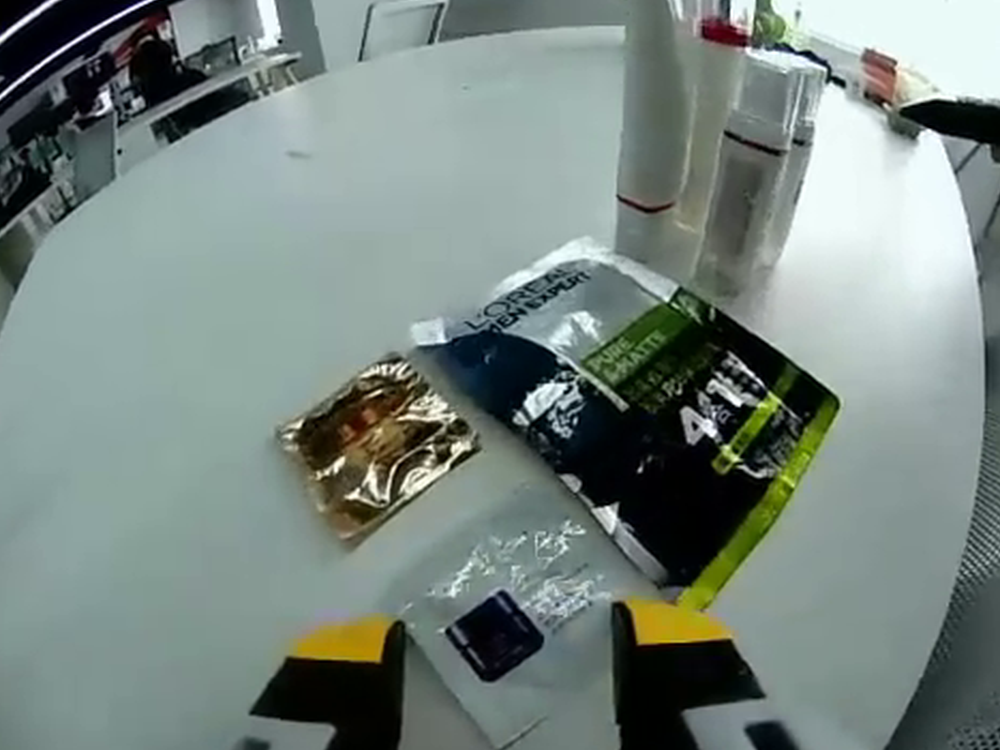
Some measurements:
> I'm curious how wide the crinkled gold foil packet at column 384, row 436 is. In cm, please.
Approx. 6.2 cm
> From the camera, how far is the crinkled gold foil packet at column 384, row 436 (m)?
Approx. 0.169 m
